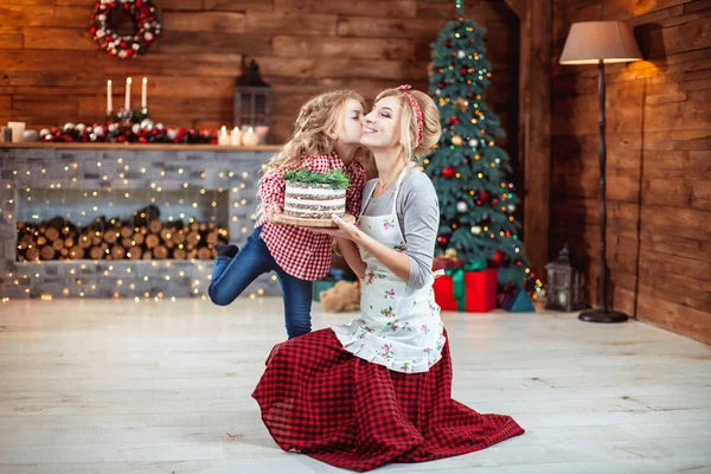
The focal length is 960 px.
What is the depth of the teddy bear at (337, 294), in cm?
604.7
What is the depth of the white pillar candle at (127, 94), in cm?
646.9
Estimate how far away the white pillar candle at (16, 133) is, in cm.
632.8
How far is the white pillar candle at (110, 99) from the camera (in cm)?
652.0
